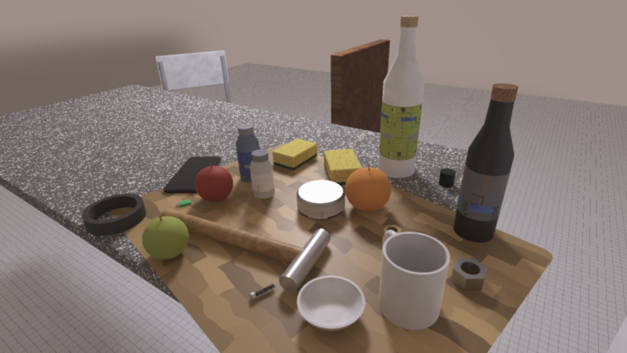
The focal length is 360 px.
Find the distance between the phone at <189, 174> and the camera. Reply in plain English.
=> From where the picture was taken, the phone at <189, 174> is about 29.8 inches away.
What's the distance from my viewpoint to pixel <217, 337>? Reply in plain English.
=> From where the picture was taken, pixel <217, 337> is about 16.3 inches away.
Estimate depth: pixel <360, 91>. Reply in plain English.
=> The distance between the camera and pixel <360, 91> comes out to 70.7 inches.
Say how far the sponge at <294, 154> is from the mug at <410, 288>. Reply in plain English.
=> Going straight from the sponge at <294, 154> to the mug at <410, 288> covers 17.6 inches.
distance from camera to the sponge at <294, 154>? Reply in plain English.
=> The camera sees the sponge at <294, 154> at a depth of 30.6 inches.
Find the distance between pixel <412, 81> and the camera. Reply in plain English.
=> The range from the camera to pixel <412, 81> is 25.6 inches.
